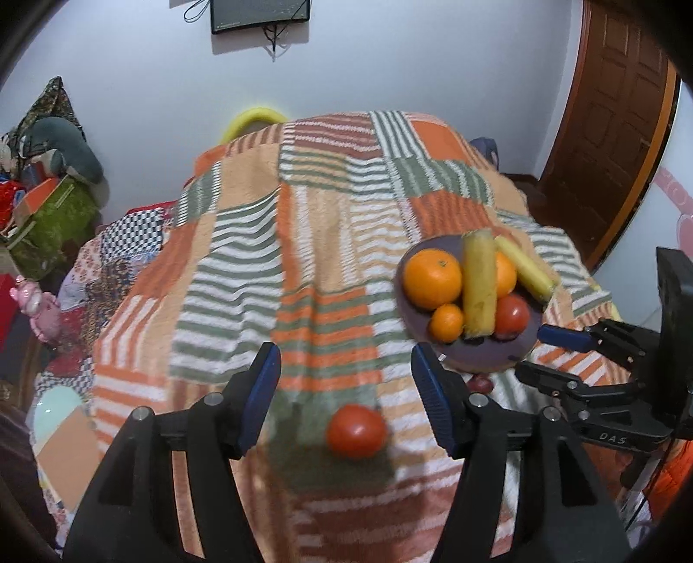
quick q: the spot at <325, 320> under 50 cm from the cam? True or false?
true
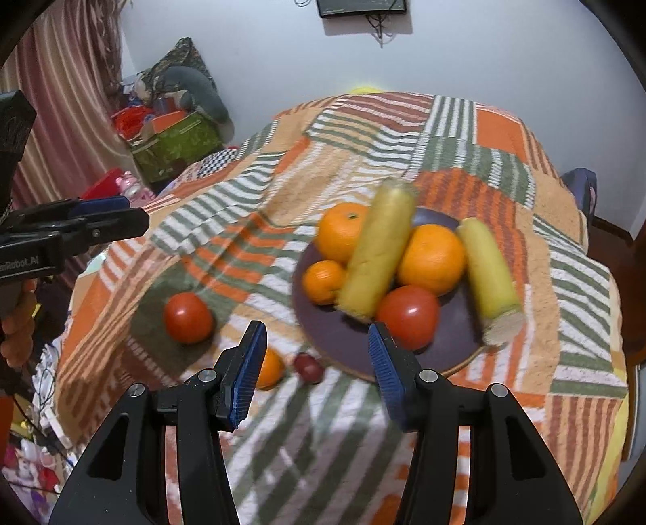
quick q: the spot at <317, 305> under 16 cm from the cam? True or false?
false
